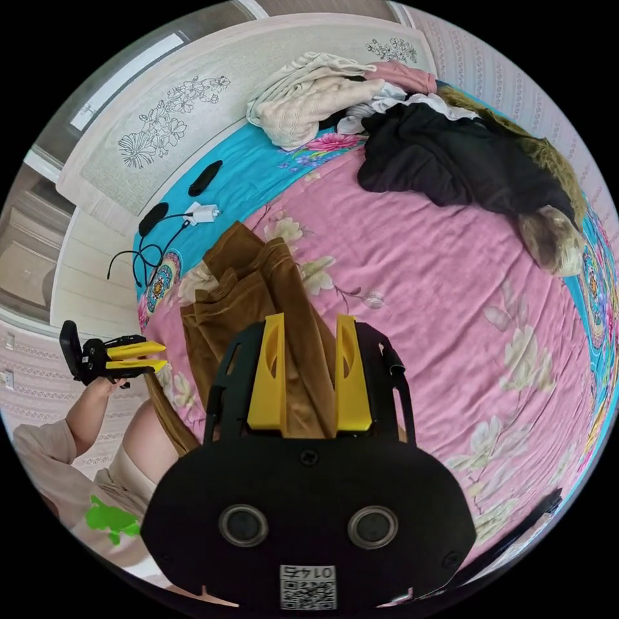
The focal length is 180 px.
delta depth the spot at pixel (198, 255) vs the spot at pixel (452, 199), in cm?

17.4 centimeters

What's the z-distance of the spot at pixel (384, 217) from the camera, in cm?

25.7 centimeters

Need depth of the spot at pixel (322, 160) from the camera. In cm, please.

33.5 centimeters

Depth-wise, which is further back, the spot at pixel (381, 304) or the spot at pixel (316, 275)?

the spot at pixel (316, 275)

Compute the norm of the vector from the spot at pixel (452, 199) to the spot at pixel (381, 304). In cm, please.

22.4 centimeters

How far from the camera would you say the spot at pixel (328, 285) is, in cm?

26.2 centimeters

